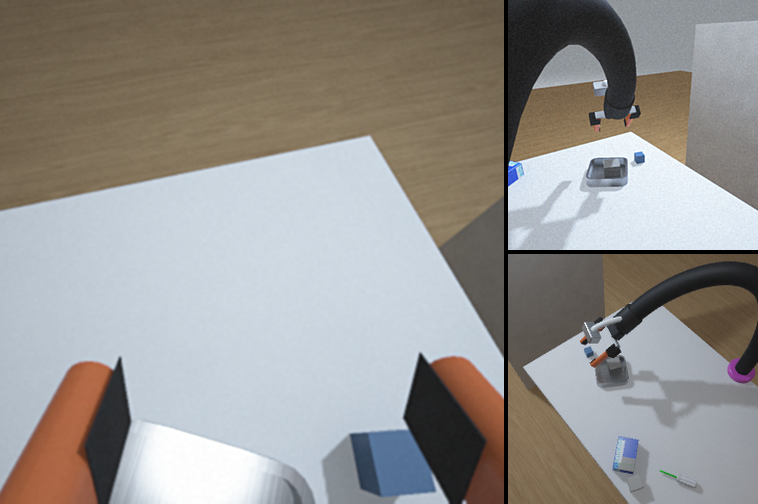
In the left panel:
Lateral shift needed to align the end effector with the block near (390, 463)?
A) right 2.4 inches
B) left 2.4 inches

A

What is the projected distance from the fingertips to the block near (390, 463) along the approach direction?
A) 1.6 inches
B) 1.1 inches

A

